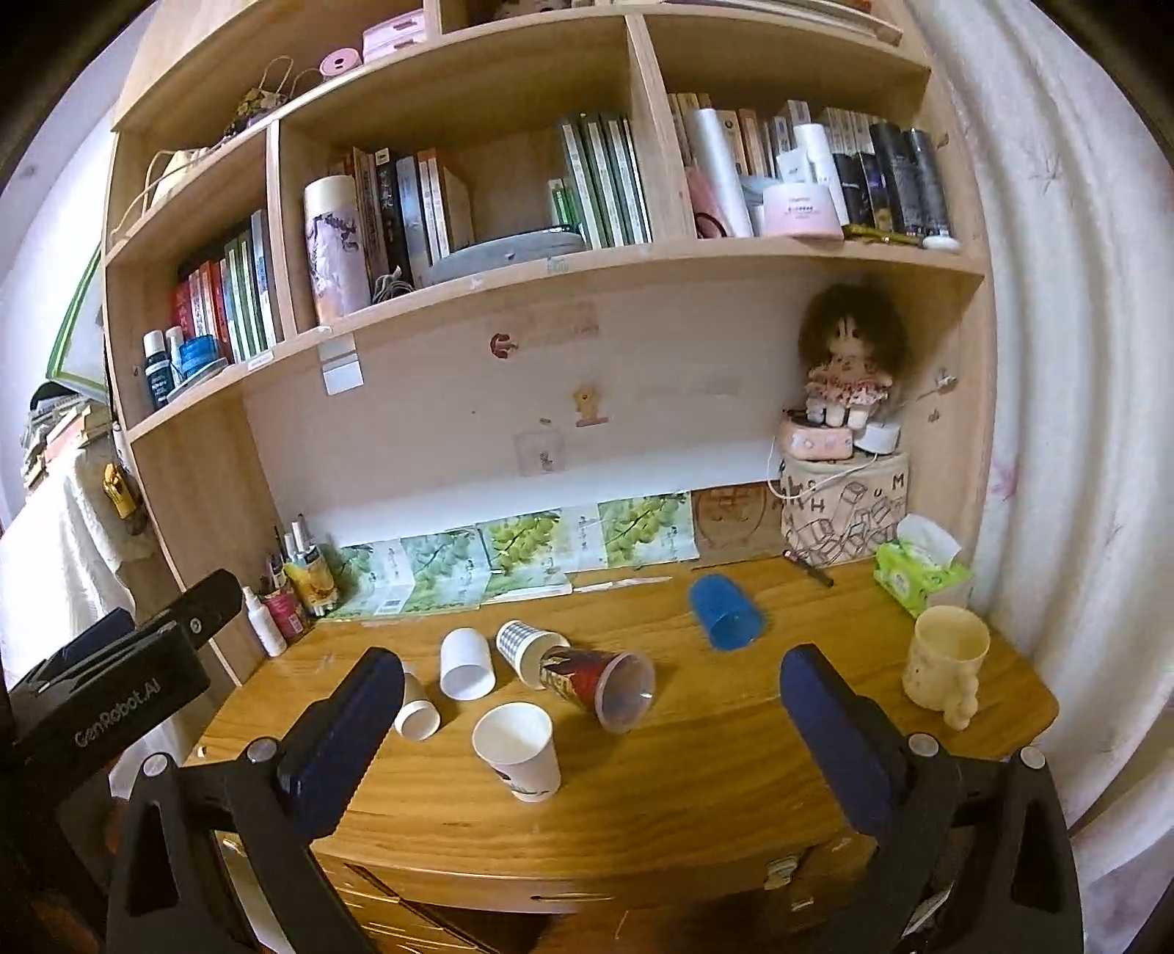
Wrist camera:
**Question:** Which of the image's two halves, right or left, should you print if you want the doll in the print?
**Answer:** Right.

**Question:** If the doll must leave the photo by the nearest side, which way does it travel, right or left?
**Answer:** Right.

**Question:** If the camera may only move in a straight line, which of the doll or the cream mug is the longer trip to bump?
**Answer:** The doll.

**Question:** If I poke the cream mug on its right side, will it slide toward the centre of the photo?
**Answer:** Yes.

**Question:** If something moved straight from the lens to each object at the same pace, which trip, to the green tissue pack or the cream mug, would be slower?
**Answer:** The green tissue pack.

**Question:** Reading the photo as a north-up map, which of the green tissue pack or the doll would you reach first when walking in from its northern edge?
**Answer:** The doll.

